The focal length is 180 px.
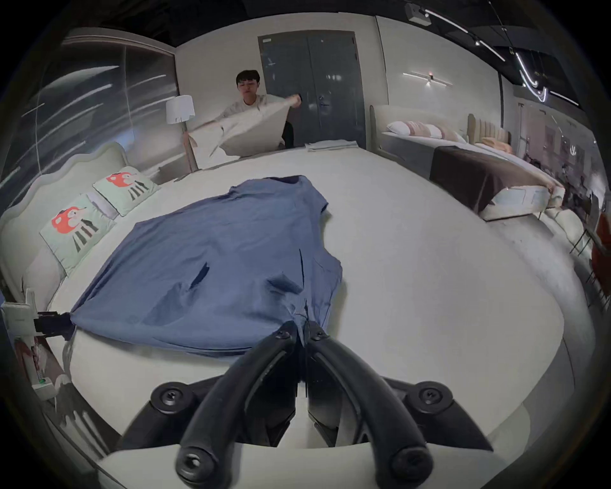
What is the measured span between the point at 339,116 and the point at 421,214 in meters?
2.763

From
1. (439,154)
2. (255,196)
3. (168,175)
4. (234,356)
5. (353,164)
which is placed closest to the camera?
(234,356)

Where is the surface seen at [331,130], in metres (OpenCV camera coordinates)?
(0.403, -1.772, 2.410)

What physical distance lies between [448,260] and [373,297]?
5.30 inches

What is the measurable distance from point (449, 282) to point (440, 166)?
5.245ft

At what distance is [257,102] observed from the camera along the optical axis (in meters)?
1.106

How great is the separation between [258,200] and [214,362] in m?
0.342

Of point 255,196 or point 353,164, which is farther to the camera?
point 353,164

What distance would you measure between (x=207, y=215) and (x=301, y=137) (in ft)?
8.506

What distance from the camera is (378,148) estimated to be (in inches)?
92.78

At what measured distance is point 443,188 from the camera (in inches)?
48.21

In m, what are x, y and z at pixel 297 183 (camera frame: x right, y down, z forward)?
(-0.019, -0.154, 0.432)

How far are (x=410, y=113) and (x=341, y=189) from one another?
116.14 inches

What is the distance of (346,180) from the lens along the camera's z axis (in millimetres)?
466

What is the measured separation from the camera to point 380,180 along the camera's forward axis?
0.450m

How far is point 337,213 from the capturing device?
331 mm

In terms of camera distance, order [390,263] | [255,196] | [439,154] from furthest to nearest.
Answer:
[439,154], [255,196], [390,263]

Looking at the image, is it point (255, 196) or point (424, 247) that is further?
point (255, 196)

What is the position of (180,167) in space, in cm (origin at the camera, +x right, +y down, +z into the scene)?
(-176.7, -110.4, 201.9)

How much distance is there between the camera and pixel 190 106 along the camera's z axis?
1.459 metres

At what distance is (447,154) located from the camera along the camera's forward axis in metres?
1.058

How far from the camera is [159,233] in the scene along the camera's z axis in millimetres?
360
